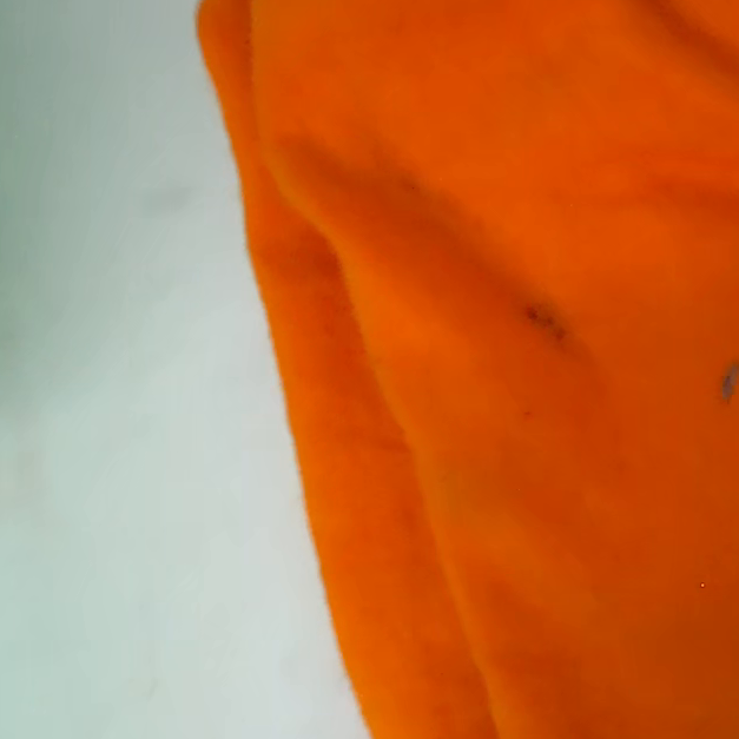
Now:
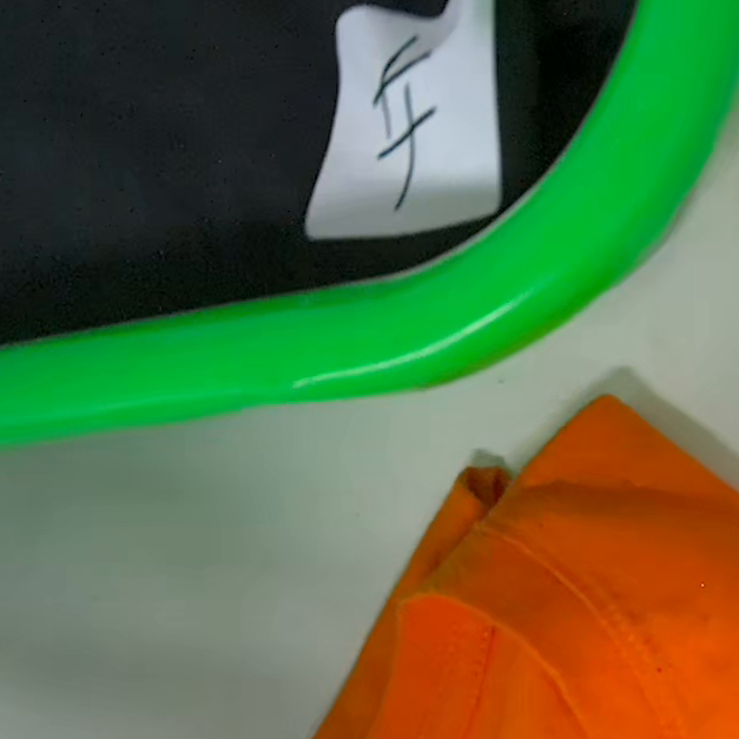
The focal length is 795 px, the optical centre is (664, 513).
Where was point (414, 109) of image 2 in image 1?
out of view
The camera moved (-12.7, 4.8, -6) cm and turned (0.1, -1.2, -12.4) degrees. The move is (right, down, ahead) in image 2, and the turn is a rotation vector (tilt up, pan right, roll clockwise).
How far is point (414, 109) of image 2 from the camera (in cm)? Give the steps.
Match in image 1: out of view, so can't triangulate
Estimated depth: about 16.2 cm
